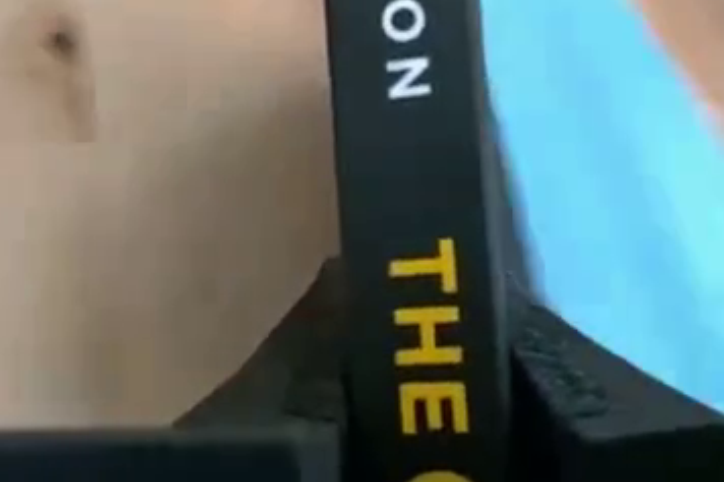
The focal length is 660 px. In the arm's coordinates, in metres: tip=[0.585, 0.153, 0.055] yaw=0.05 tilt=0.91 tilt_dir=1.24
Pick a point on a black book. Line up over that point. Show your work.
Black book: pixel (428, 342)
Spot straight below the gripper: (277, 360)
Error right in the picture ≈ -0.022 m (measured parallel to the ground, though from here the point appears right of the landing spot)
Error up in the picture ≈ -0.019 m (measured parallel to the ground, though from here the point appears above the landing spot)
Picture right, in the arm's axes = (cos(yaw), sin(yaw)) = (cos(0.05), sin(0.05)) = (0.999, 0.050)
Picture up, in the arm's axes = (-sin(yaw), cos(yaw)) = (-0.050, 0.999)
Move = error right × picture right + error up × picture up = -0.022 × (0.999, 0.050) + (-0.019) × (-0.050, 0.999) = (-0.021, -0.020) m
Target = tip + move = (0.585, 0.153) + (-0.021, -0.020) = (0.564, 0.133) m
Distance to move = √((-0.021)² + (-0.020)²) = 0.029 m
Lined up before the move (within 0.02 m)? 0.029 ≥ 0.02, so no
